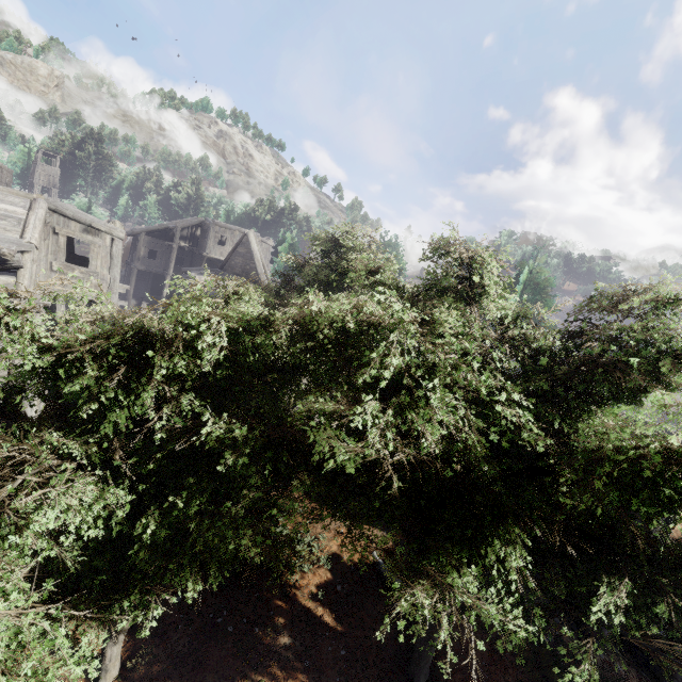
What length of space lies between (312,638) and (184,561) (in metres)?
5.34

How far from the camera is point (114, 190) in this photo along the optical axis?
250 ft

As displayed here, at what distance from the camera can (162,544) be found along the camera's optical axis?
4102 mm

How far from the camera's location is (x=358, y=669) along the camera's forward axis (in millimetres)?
6898

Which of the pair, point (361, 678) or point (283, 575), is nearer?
point (361, 678)

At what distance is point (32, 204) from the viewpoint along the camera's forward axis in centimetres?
1089

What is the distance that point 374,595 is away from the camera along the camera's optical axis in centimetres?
847

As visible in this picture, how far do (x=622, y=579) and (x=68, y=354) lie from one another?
7.46m

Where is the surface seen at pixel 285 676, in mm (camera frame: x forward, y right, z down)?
(6656, -1092, 6542)

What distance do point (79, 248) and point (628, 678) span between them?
6694 cm

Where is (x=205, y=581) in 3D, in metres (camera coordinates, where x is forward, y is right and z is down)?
(8.38, -3.34, 5.90)

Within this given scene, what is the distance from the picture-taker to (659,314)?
554 cm

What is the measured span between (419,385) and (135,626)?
8.40 metres

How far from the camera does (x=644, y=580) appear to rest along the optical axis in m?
4.60

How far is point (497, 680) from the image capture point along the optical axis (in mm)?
7094

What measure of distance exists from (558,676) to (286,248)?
36.8 meters

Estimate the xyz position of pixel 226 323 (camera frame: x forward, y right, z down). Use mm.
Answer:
(4258, -1430, -220)

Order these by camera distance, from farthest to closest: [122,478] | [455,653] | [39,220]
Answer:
[39,220]
[455,653]
[122,478]

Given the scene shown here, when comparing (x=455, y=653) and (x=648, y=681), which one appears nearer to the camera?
(x=455, y=653)

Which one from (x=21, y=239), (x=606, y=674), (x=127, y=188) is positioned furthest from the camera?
(x=127, y=188)

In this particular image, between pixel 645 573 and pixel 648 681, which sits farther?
pixel 648 681

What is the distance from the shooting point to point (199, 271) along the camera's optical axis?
24.6m

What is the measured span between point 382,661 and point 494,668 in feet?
8.19
